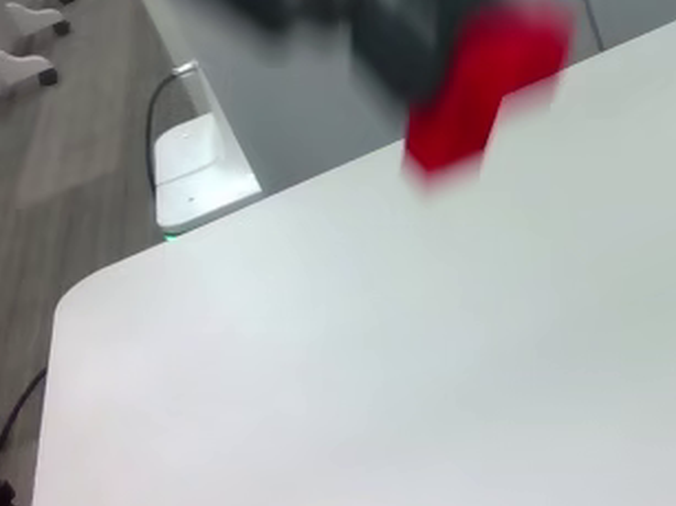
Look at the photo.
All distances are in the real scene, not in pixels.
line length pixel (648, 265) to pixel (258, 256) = 0.225 meters
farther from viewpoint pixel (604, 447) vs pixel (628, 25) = Pixel (628, 25)
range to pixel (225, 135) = 2.084 meters
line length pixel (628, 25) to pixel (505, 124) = 0.207 meters
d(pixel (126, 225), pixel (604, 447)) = 2.094 meters
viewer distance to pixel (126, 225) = 2.503 meters
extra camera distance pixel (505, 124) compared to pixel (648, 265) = 0.155 meters
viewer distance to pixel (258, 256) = 0.693 meters
